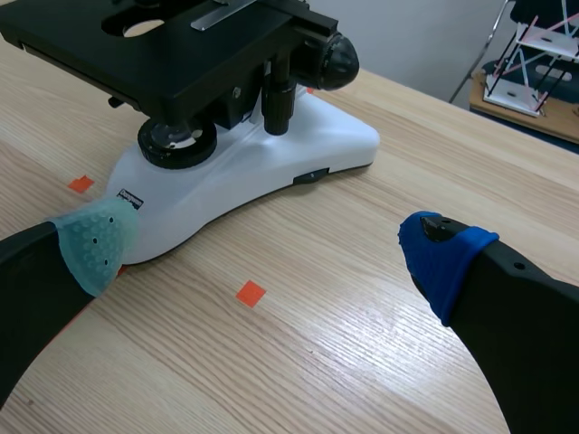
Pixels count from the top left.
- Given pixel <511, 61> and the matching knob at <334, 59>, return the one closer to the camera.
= matching knob at <334, 59>
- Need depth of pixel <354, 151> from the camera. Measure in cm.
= 38.5
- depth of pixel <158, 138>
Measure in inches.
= 11.5
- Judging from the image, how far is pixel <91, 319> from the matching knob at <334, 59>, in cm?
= 29.7
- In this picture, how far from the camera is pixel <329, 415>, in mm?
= 263
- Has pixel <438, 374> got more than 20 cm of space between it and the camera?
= Yes
